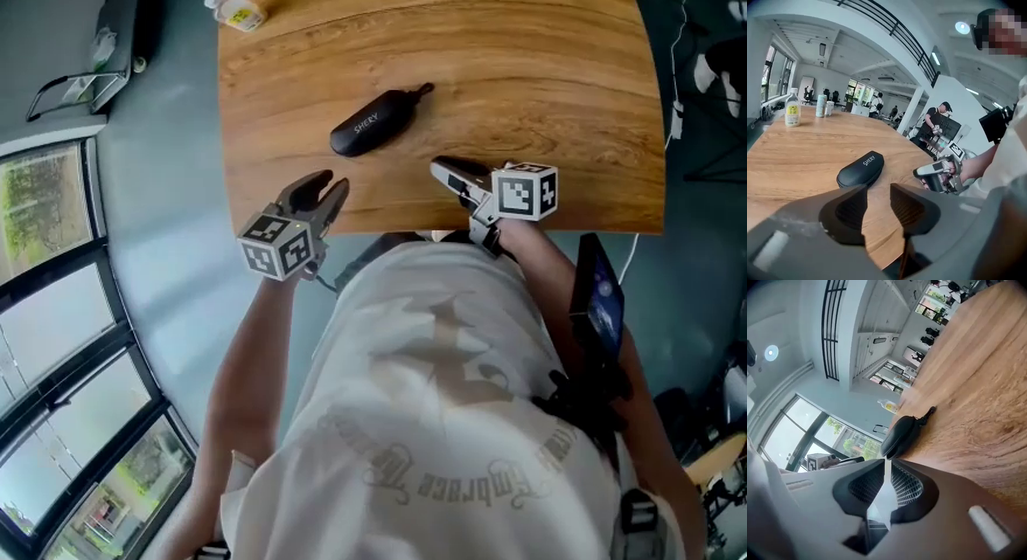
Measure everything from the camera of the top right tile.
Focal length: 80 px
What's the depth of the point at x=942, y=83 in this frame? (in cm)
291.6 cm.
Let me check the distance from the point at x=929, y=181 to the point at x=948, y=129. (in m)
3.358 m.
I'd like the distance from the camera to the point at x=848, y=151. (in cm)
29.2 cm.
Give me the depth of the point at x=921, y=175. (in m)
0.210 m.
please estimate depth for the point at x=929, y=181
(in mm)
218 mm.
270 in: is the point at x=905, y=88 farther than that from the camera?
No.
